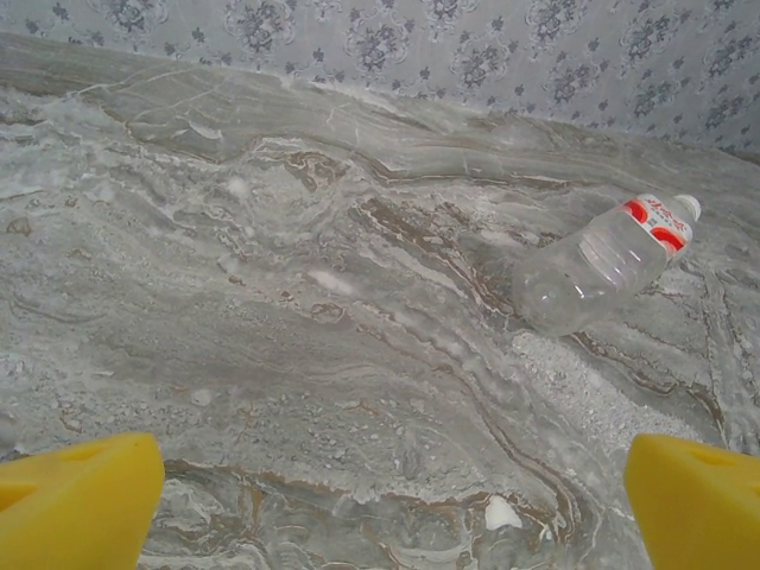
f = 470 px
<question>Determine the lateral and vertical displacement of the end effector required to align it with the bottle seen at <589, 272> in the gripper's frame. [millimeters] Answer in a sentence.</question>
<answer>You'd move 130 mm right and 52 mm down.</answer>
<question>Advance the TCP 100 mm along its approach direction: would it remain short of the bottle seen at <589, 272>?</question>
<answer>yes</answer>
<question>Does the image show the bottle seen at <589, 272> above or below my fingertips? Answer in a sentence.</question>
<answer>The bottle seen at <589, 272> appears above the fingertips in the image.</answer>
